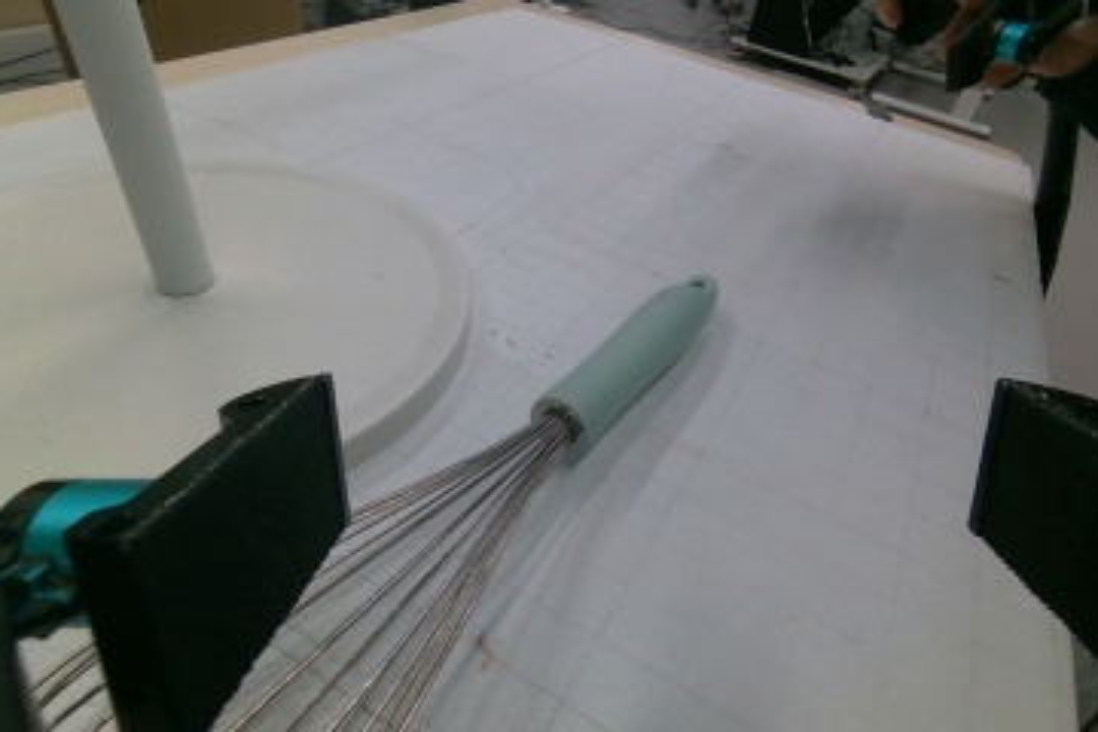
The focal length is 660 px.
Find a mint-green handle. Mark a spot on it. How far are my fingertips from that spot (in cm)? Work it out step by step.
Where the fingertips would meet: at (648, 409), depth ~ 11.4 cm
Mint-green handle: at (593, 394), depth ~ 21.1 cm
Ahead = object depth - fingertip depth = 21.1 - 11.4 = 9.7 cm
Right of the fingertips ~ -0.9 cm
Down from the fingertips ~ 0.2 cm
Straight-line distance = sqrt(ahead**2 + right**2 + down**2) = sqrt(9.7**2 + (-0.9)**2 + 0.2**2) = 9.7 cm
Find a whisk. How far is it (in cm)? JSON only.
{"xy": [394, 590], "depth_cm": 17.6}
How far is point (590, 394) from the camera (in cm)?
21.0
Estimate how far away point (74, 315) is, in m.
0.221
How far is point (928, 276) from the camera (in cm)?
37.2
